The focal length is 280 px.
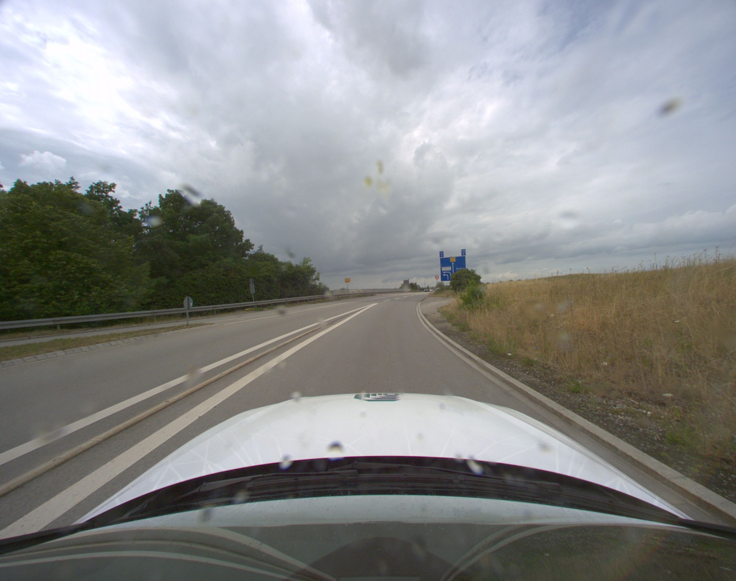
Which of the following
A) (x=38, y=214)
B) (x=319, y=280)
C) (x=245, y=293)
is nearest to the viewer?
(x=38, y=214)

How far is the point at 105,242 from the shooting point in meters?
17.5

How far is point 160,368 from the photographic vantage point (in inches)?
225

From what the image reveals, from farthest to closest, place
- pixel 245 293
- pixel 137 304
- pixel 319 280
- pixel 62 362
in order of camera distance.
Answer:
pixel 319 280 > pixel 245 293 > pixel 137 304 > pixel 62 362

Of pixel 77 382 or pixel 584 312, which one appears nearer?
pixel 77 382

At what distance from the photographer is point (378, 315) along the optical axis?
1672 centimetres

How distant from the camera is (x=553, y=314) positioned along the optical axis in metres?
7.56

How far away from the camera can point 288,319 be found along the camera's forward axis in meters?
15.2

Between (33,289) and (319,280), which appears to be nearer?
(33,289)

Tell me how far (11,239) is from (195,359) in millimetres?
16818

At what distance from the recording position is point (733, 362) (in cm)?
334

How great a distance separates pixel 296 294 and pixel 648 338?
34.4 m

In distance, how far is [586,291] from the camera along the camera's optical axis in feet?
27.1

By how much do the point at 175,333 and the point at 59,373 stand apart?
5.05 meters

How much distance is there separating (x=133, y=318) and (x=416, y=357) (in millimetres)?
17669

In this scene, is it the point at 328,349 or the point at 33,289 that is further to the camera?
the point at 33,289

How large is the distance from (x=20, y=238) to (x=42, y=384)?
1613 cm

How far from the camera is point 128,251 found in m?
18.6

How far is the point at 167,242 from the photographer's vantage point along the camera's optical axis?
26.9 metres

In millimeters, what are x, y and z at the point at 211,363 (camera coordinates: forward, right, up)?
(5947, -3492, -1597)

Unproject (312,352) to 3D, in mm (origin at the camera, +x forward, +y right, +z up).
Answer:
(6981, -1535, -1587)

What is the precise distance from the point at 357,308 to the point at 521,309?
15.0 meters

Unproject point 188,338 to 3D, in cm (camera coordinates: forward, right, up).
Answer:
(959, -643, -171)
